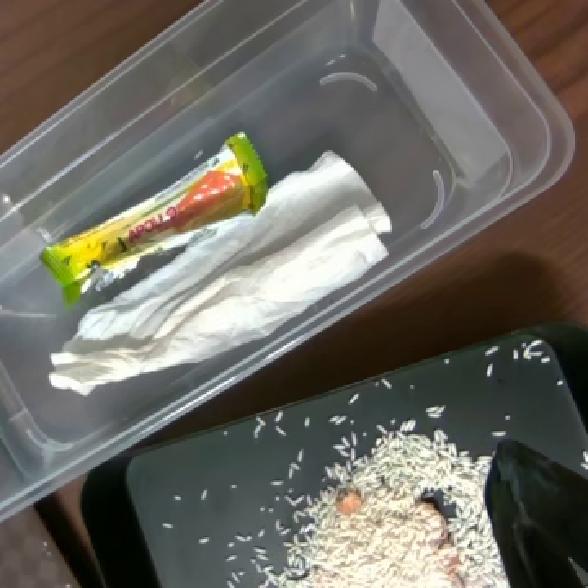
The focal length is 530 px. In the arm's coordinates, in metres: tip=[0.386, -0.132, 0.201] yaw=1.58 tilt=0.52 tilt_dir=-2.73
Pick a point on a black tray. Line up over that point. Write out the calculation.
Black tray: at (559, 400)
Going straight down, the gripper lands at: (302, 369)
Offset right in the picture ~ 0.131 m
Offset up in the picture ~ -0.012 m
Picture right, in the arm's axes = (cos(yaw), sin(yaw)) = (cos(1.58), sin(1.58)) = (-0.009, 1.000)
Picture up, in the arm's axes = (-sin(yaw), cos(yaw)) = (-1.000, -0.009)
Move = offset right * picture right + offset up * picture up = 0.131 * (-0.009, 1.000) + (-0.012) * (-1.000, -0.009) = (0.011, 0.131) m
Target = tip + move = (0.386, -0.132) + (0.011, 0.131) = (0.397, -0.001) m
Length of the move = sqrt(0.011**2 + 0.131**2) = 0.131 m
Lined up already (within 0.02 m)? 0.131 >= 0.02, so no
